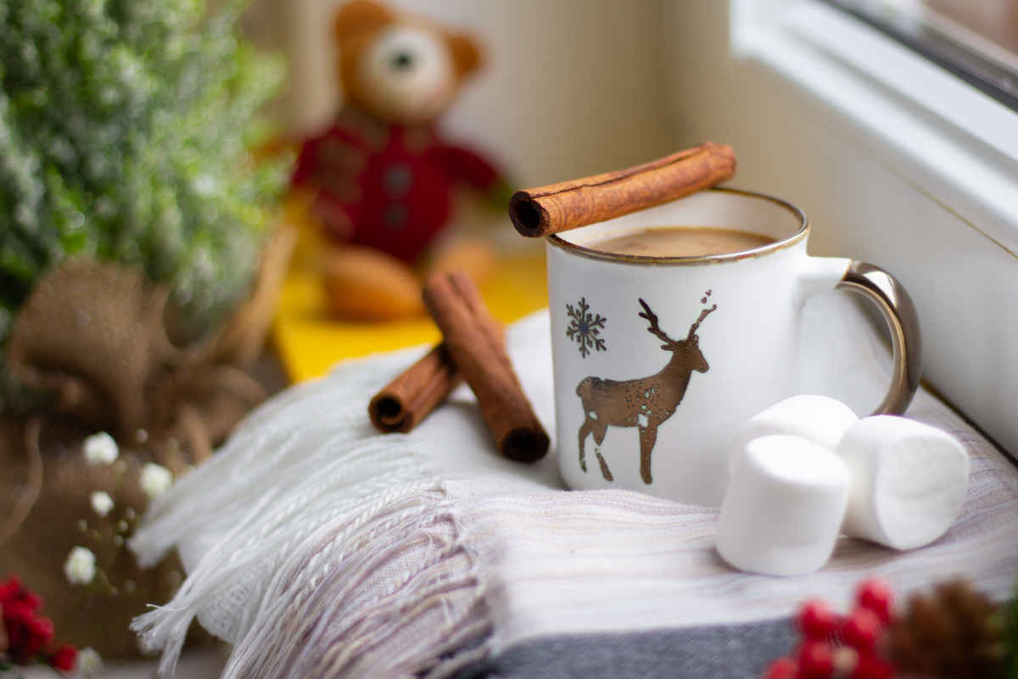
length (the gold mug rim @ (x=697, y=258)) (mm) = 77
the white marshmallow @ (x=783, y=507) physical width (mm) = 39
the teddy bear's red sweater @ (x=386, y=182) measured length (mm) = 113
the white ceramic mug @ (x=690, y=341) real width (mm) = 86
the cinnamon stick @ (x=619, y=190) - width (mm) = 13
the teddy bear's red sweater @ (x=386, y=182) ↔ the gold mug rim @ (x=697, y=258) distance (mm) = 380
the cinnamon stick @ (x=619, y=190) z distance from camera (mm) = 412
